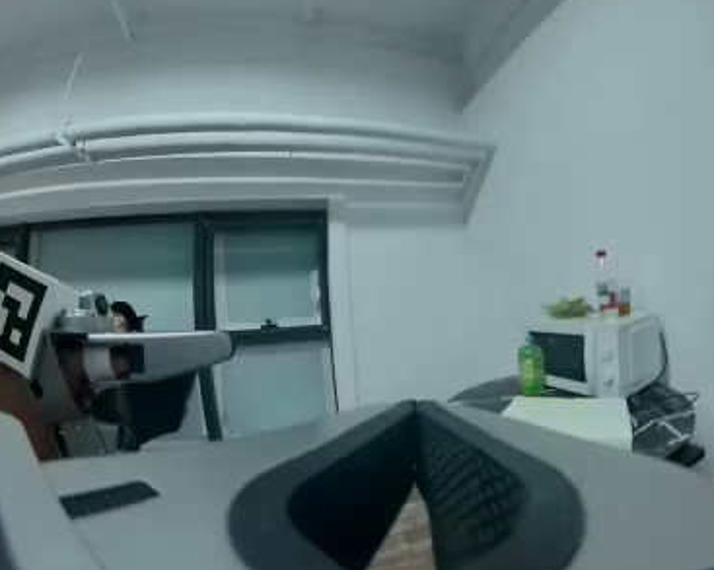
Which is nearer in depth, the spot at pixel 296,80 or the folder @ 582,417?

The folder @ 582,417 is closer.

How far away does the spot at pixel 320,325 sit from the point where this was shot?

I'd say 2.19m.

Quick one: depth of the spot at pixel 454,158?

It's roughly 1.88m from the lens.

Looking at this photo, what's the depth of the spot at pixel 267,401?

About 2.13m.

